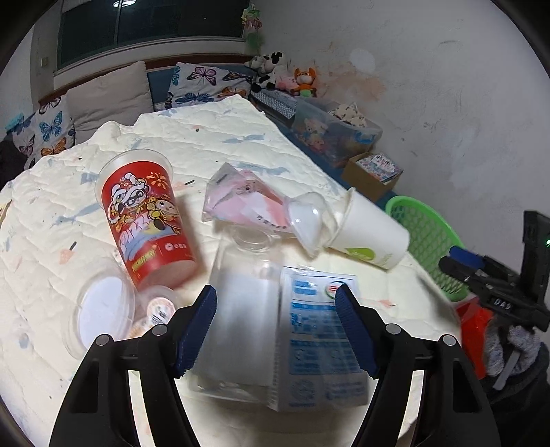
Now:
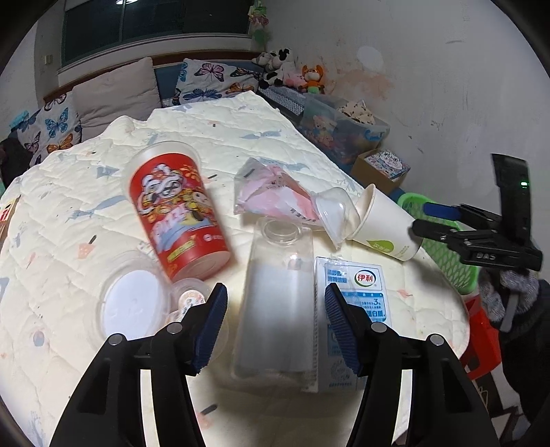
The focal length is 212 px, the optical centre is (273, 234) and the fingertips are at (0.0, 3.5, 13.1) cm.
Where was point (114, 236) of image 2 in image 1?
[92, 243]
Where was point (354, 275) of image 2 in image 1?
[325, 287]
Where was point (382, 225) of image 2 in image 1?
[362, 231]
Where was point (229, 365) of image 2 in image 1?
[193, 375]
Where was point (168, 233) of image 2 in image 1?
[131, 242]
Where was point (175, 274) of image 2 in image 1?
[140, 283]
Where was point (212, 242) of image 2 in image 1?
[174, 251]
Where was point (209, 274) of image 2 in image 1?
[178, 282]
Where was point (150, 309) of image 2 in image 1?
[119, 316]
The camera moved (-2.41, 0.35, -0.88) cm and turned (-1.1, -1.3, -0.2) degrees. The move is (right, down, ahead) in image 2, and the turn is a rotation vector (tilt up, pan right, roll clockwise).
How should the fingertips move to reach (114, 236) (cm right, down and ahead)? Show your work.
In image 1: (92, 243)
Lens distortion: too large to triangulate
Depth by eye: about 18.9 cm
Right of the camera: about -17.8 cm
Down from the camera: about 0.3 cm
From the fingertips = (right, down, depth) - fingertips = (-17.8, 0.3, 18.9) - (0.0, 3.5, 13.1) = (-17.8, -3.2, 5.8) cm
Between the fingers? no
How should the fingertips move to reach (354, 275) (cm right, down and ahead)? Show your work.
In image 1: (325, 287)
Lens distortion: too large to triangulate
Depth by eye: about 16.2 cm
Right of the camera: about 6.6 cm
Down from the camera: about 3.4 cm
From the fingertips = (right, down, depth) - fingertips = (6.6, 3.4, 16.2) - (0.0, 3.5, 13.1) = (6.6, -0.1, 3.1) cm
Between the fingers? no
